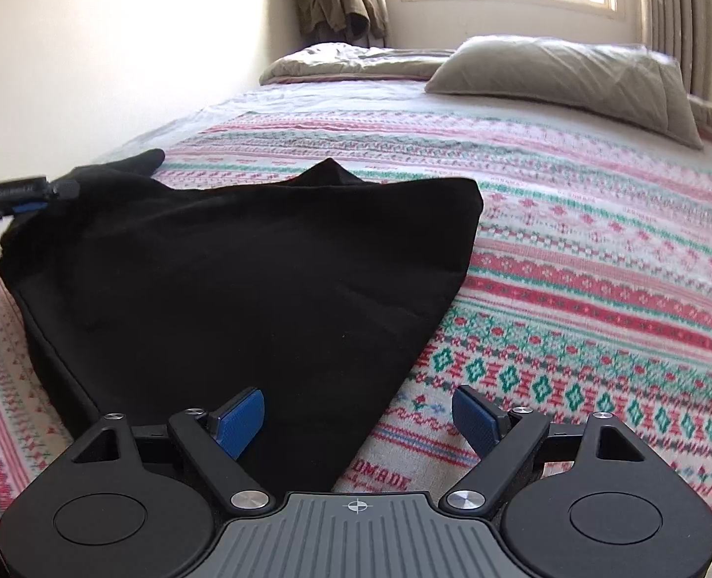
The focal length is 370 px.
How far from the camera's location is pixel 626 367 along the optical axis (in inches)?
6.06

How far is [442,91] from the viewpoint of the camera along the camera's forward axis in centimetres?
75.1

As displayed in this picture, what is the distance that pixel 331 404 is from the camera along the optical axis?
164 mm

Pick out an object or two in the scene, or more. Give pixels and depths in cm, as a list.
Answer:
- patterned bedspread (605, 268): 21.8 cm

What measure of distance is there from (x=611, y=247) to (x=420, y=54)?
1166mm

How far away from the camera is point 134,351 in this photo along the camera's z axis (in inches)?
6.98

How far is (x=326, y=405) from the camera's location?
16.4cm

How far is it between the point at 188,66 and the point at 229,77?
0.877 ft

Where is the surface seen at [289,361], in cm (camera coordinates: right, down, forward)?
(-3.5, 3.7, 18.7)

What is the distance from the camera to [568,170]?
0.359 metres

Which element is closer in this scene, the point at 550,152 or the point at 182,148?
the point at 550,152

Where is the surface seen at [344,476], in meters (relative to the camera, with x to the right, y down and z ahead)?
(-0.005, 0.077, 0.137)

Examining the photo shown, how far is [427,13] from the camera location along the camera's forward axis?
185.5 centimetres

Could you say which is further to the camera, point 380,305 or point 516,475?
point 380,305

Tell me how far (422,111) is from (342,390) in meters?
0.581

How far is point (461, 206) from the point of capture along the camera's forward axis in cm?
25.9

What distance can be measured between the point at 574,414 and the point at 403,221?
6.82 inches

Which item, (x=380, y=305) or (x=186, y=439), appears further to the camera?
(x=380, y=305)
